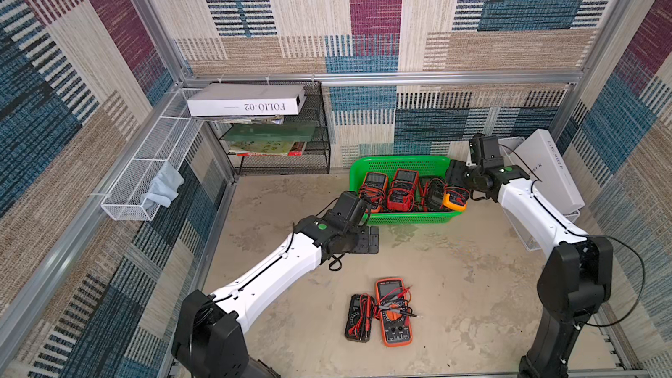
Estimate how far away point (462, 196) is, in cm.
89.4
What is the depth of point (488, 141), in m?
0.710
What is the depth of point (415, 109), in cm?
107.2
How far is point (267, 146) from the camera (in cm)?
102.2
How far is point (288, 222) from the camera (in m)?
1.084
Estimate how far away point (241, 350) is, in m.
0.445
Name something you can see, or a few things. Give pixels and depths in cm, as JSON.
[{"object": "black multimeter with leads", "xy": [362, 307], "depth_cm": 85.5}, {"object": "black wire shelf rack", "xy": [299, 144], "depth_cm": 106.1}, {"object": "white folio box", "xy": [291, 96], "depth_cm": 80.9}, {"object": "books on shelf", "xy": [242, 138], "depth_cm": 94.2}]
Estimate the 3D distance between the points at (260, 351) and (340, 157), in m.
0.703
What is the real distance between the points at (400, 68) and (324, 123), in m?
0.304
